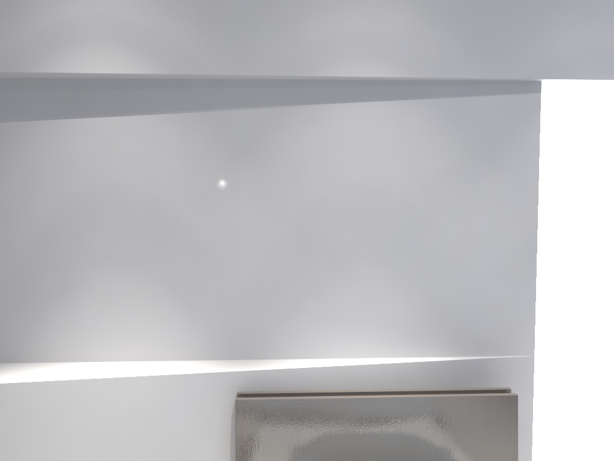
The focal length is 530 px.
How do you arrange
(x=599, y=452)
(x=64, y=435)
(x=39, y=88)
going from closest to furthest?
(x=64, y=435) < (x=39, y=88) < (x=599, y=452)

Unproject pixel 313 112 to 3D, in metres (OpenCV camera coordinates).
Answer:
(0.02, -0.46, 2.07)

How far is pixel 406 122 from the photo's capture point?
208 centimetres

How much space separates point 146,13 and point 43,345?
1328 mm

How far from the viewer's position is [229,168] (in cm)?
207

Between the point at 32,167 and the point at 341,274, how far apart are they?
1.26 metres

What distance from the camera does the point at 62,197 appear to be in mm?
2052

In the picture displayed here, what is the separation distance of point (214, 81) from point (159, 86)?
212 mm

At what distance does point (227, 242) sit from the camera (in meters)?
2.09

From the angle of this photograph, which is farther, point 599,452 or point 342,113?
point 599,452

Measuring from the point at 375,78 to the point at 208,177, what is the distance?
0.75 metres

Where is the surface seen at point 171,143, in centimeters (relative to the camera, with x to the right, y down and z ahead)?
(-52, -33, 205)

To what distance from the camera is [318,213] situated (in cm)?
209

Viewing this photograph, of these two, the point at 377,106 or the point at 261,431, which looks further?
the point at 377,106

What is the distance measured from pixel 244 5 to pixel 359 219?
0.91 metres

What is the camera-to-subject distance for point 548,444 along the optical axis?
3324 millimetres

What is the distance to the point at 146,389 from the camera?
194cm

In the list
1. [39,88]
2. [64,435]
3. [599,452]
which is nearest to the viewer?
[64,435]

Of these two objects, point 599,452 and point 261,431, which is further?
point 599,452

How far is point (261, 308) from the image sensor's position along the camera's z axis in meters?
2.11

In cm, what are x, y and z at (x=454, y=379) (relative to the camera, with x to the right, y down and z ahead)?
(59, 59, 212)

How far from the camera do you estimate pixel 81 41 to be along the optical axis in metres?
1.93

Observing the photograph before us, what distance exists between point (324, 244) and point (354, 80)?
65cm
